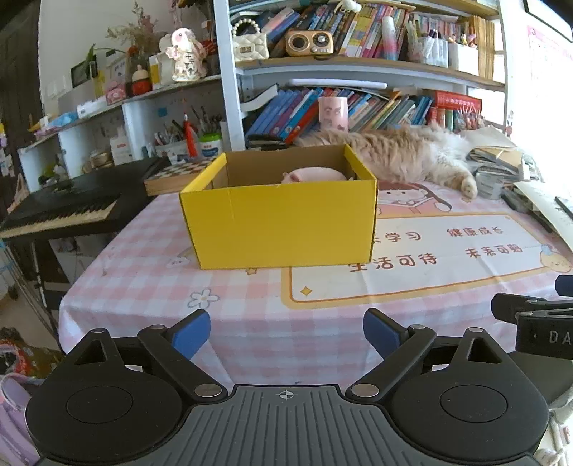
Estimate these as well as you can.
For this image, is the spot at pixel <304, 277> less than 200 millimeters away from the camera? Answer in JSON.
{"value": false}
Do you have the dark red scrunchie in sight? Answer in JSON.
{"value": false}
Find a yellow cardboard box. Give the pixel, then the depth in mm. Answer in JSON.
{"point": [283, 222], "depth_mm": 316}
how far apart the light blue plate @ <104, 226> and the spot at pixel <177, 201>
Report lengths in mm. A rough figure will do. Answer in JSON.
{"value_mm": null}
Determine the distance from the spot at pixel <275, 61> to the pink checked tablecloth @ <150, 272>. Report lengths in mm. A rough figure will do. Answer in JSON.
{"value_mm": 636}
